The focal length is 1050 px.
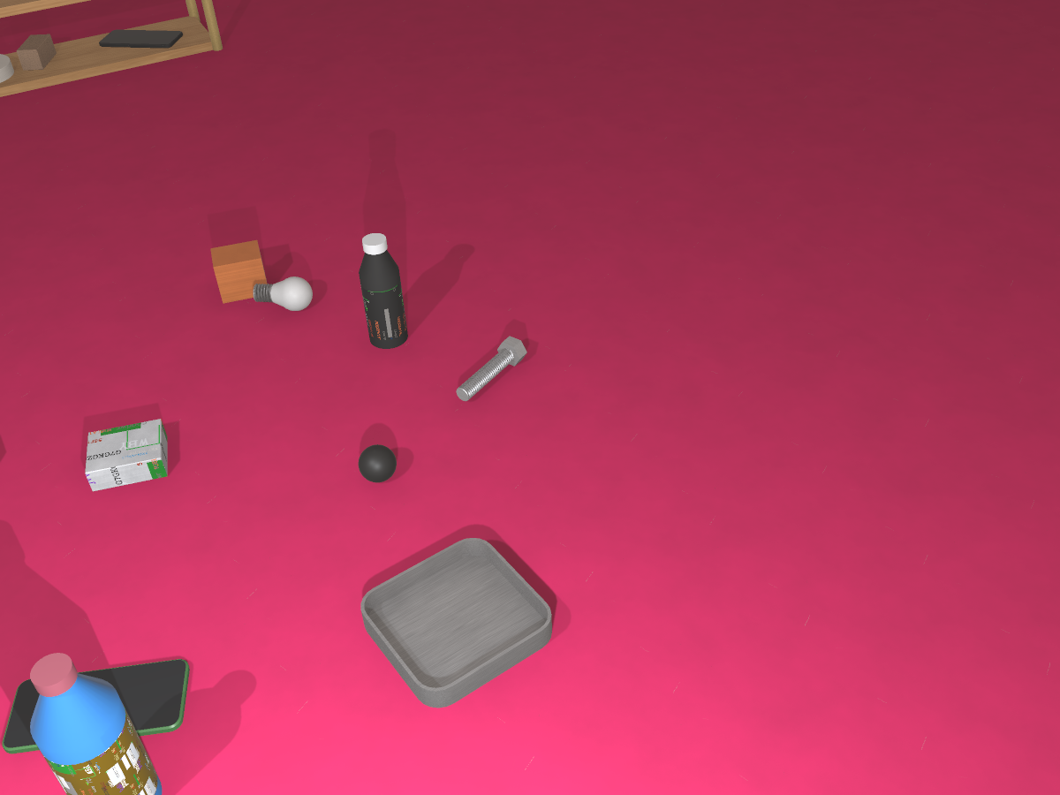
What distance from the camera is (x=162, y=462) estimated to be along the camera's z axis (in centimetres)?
120.3

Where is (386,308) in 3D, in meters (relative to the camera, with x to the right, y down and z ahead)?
(-0.184, -0.114, 1.348)

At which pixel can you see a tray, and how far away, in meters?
(456,621), 1.038 meters

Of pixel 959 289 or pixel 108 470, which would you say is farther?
pixel 959 289

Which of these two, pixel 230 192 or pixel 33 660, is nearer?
pixel 33 660

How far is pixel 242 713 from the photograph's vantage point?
0.970 m

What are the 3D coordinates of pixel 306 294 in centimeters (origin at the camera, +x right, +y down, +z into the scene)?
(-30.6, -14.0, 143.9)

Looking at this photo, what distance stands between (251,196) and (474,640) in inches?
38.68

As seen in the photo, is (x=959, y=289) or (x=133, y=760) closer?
(x=133, y=760)

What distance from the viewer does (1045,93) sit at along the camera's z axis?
1908 mm

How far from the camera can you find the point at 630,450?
1.223 meters

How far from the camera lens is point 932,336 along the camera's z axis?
1367 millimetres

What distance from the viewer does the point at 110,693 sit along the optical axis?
0.828 m

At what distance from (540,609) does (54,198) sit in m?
1.188

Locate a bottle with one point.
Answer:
[87,733]

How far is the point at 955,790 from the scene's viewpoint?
34.94 inches

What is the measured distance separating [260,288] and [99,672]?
23.95 inches

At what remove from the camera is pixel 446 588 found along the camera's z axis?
3.511 feet

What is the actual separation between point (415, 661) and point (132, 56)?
5.380 ft
